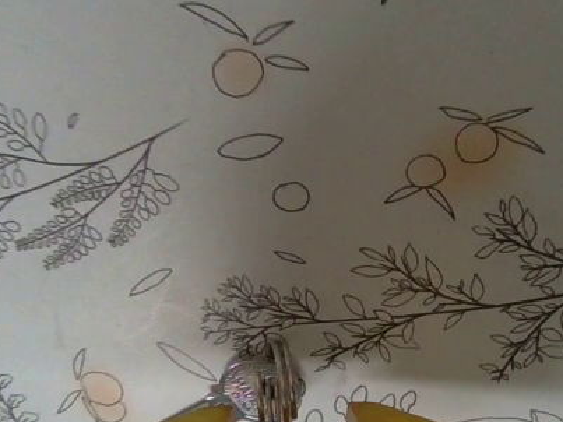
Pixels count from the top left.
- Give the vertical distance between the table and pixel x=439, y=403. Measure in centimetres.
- Its height is 0.0 cm.
